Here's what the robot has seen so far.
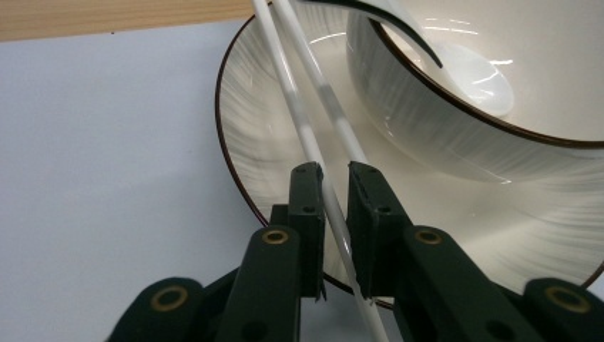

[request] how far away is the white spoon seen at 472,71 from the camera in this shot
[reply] 146 millimetres
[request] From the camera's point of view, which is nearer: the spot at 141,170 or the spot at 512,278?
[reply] The spot at 512,278
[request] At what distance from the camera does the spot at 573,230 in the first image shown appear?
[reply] 126 millimetres
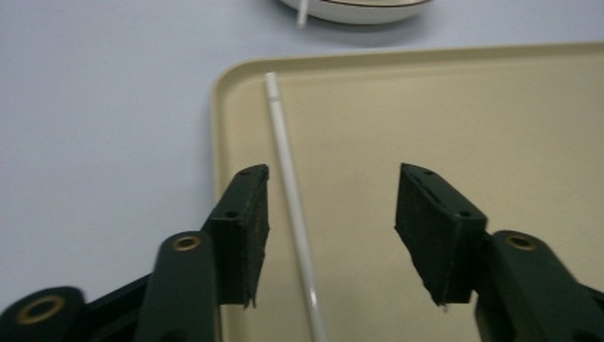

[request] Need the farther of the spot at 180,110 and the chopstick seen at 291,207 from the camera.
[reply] The spot at 180,110
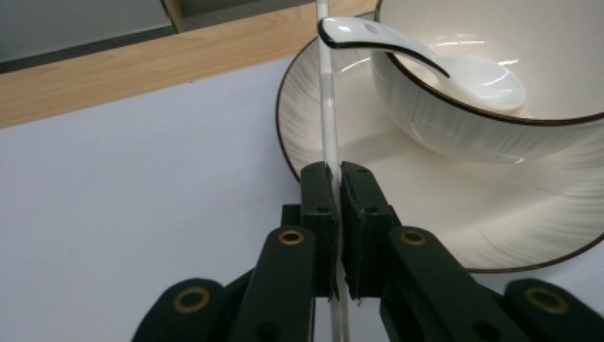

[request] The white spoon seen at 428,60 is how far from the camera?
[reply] 134 millimetres
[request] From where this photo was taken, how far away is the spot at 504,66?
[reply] 171 millimetres
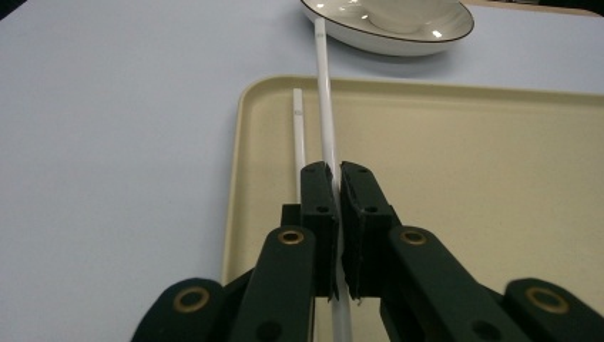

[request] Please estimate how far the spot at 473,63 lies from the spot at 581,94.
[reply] 92 millimetres
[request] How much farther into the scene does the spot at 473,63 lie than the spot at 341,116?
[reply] 86 millimetres
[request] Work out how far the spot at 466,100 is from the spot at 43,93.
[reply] 313 millimetres
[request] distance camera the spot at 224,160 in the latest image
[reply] 187 millimetres
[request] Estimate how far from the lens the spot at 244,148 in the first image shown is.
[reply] 128 millimetres
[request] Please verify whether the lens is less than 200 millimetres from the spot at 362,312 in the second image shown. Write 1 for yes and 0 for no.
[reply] 1
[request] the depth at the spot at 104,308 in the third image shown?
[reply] 153 millimetres
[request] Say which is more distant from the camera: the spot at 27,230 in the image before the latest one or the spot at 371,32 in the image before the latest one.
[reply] The spot at 27,230 in the image before the latest one
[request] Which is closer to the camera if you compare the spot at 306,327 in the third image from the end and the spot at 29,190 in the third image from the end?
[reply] The spot at 306,327 in the third image from the end
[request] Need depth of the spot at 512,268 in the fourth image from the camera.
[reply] 158 millimetres
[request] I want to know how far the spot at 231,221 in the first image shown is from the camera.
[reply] 135 millimetres
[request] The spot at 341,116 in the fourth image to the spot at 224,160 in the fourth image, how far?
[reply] 90 millimetres
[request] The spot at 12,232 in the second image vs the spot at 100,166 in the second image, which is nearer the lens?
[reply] The spot at 12,232 in the second image
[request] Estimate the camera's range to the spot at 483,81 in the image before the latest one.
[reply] 171 millimetres
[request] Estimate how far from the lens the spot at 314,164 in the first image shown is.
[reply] 102 millimetres
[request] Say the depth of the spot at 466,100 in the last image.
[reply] 252 millimetres
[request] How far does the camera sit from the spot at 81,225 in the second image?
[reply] 146 millimetres
